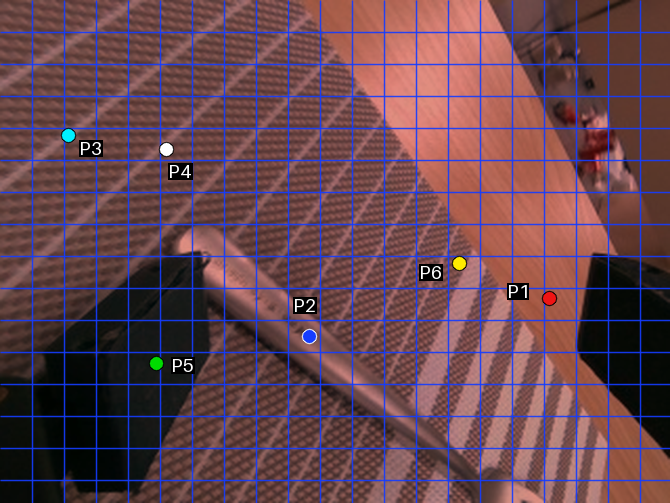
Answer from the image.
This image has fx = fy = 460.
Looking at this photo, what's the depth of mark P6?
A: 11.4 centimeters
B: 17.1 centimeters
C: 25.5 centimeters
B: 17.1 centimeters
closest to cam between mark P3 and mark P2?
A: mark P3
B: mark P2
A: mark P3
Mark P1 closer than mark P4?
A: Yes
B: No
B: No
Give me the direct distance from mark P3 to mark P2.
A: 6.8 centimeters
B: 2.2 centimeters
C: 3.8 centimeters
A: 6.8 centimeters
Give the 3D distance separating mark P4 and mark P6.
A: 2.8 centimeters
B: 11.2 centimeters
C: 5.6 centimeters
B: 11.2 centimeters
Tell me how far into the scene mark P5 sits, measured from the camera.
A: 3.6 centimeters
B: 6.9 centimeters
B: 6.9 centimeters
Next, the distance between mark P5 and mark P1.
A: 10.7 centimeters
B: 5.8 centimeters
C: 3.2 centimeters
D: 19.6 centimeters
D: 19.6 centimeters
